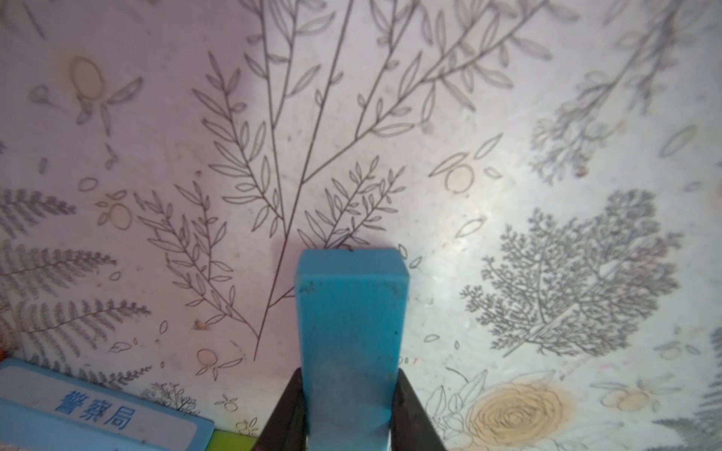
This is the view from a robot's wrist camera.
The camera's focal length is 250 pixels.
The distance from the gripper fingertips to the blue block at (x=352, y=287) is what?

4.9cm

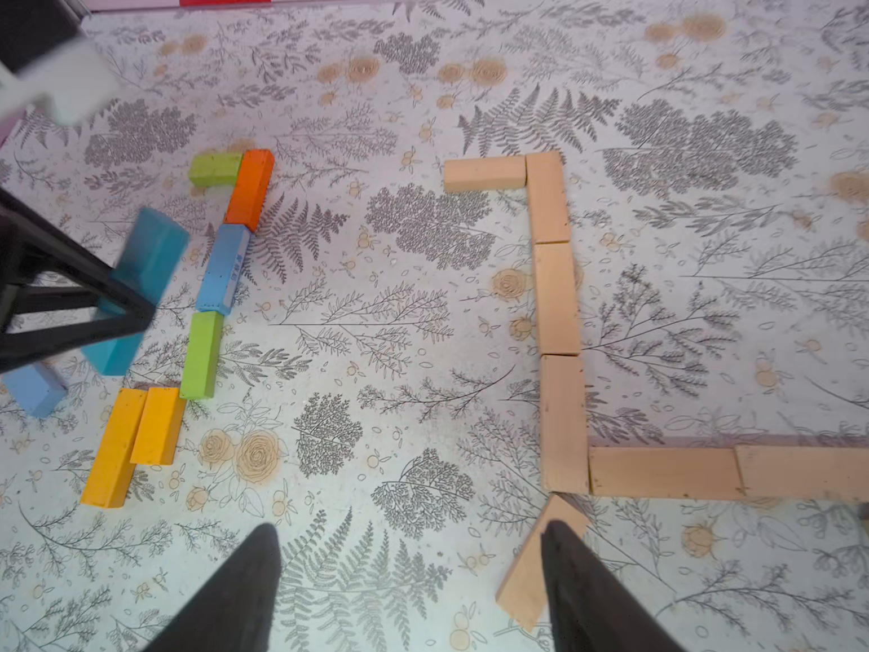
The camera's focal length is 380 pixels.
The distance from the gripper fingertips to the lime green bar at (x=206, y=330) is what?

31.8cm

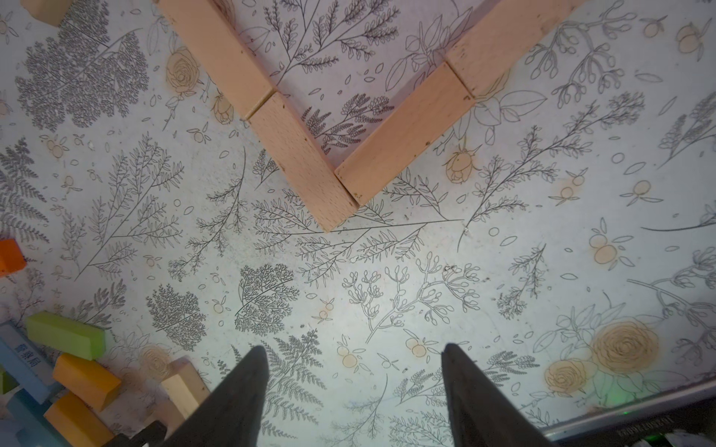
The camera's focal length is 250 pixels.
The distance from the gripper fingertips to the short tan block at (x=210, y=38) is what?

19.9cm

